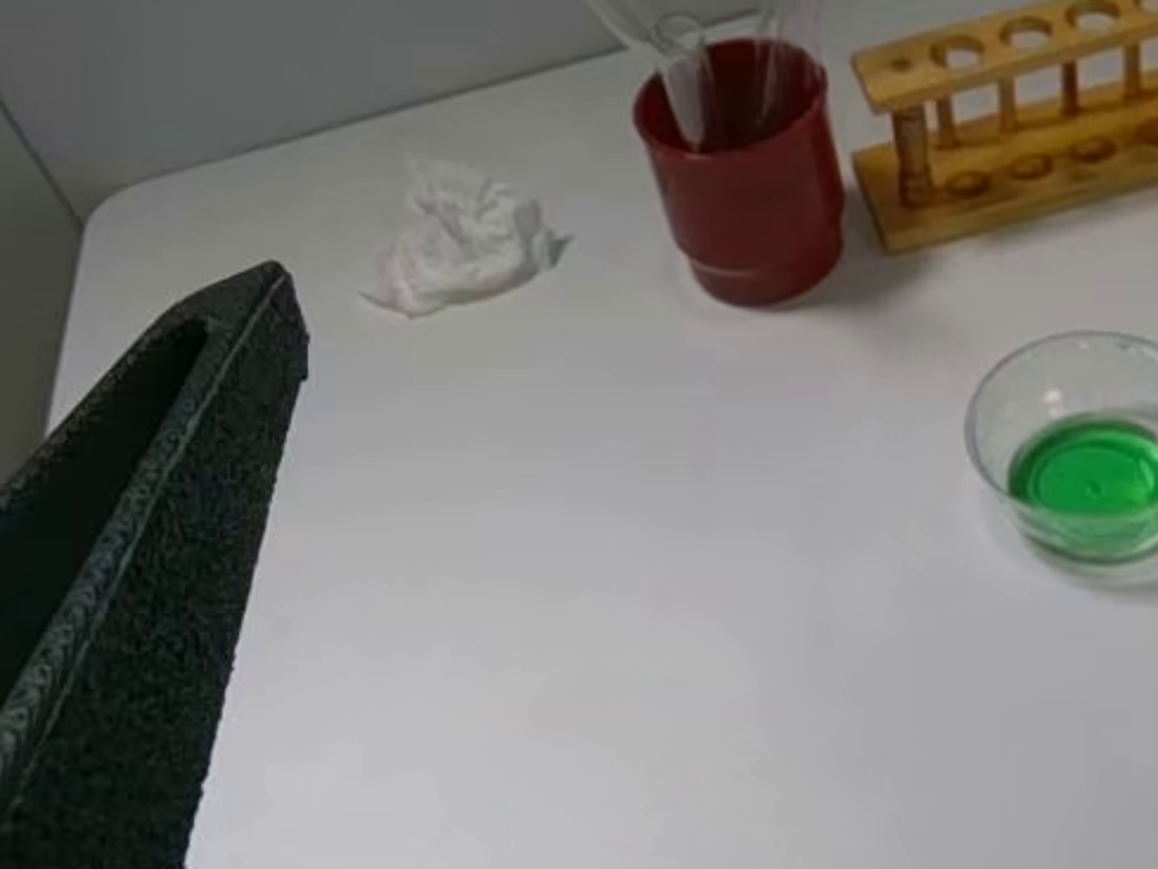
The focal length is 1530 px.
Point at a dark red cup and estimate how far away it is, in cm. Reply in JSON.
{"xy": [754, 197], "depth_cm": 61.8}
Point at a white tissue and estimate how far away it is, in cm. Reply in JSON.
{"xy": [470, 252], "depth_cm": 70.3}
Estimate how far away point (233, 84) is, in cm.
80.5
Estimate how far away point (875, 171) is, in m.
0.691
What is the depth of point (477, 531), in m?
0.607
